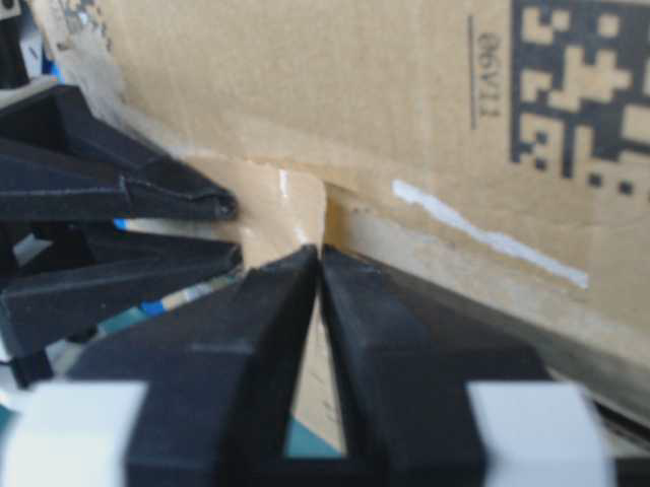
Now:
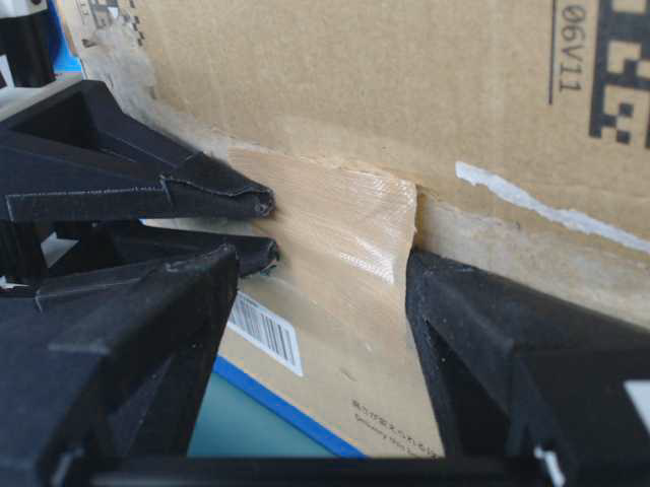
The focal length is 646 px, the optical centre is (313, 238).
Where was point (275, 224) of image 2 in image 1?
[239, 228]
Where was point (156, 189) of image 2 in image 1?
[116, 190]
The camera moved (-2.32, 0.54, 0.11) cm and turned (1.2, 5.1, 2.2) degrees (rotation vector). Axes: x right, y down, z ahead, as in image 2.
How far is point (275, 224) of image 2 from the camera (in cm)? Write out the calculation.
In image 1: (239, 228)
Lens distortion: small
Without the rotation = (239, 228) rotated by (-1.2, -5.1, -2.2) degrees = (180, 245)
Disparity in x = 180 - 275 = -95 px
Pixels from centre = 180 - 313 = -133 px
Depth = (focal length · move right - pixels from centre · move ahead) / disparity = (646 · (-2.32) - (-133) · 0.11) / (-95) = (-1498.72 - (-14.63)) / (-95) = -1484.09 / (-95) = 15.6 cm
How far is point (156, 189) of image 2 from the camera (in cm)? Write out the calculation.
In image 1: (116, 190)
Lens distortion: small
Without the rotation = (116, 190) rotated by (-1.2, -5.1, -2.2) degrees = (50, 211)
Disparity in x = 50 - 156 = -106 px
Pixels from centre = 50 - 313 = -263 px
Depth = (focal length · move right - pixels from centre · move ahead) / disparity = (646 · (-2.32) - (-263) · 0.11) / (-106) = (-1498.72 - (-28.93)) / (-106) = -1469.79 / (-106) = 13.9 cm
